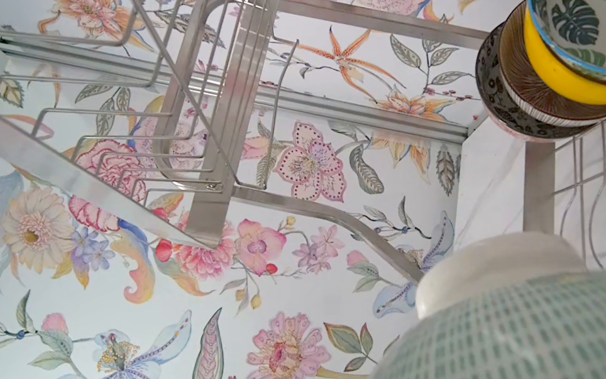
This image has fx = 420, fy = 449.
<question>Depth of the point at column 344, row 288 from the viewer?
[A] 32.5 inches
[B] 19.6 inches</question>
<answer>[A] 32.5 inches</answer>
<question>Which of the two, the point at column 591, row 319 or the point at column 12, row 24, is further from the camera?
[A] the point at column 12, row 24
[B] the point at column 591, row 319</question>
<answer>[A] the point at column 12, row 24</answer>
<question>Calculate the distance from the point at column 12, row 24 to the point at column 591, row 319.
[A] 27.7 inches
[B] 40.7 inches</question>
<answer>[B] 40.7 inches</answer>
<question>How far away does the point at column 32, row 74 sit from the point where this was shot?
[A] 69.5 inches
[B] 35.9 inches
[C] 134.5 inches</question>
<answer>[B] 35.9 inches</answer>
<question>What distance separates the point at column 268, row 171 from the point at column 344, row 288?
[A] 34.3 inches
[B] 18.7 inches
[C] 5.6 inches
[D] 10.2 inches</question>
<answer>[D] 10.2 inches</answer>
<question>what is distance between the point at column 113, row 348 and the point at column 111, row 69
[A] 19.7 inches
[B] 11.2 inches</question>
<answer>[A] 19.7 inches</answer>
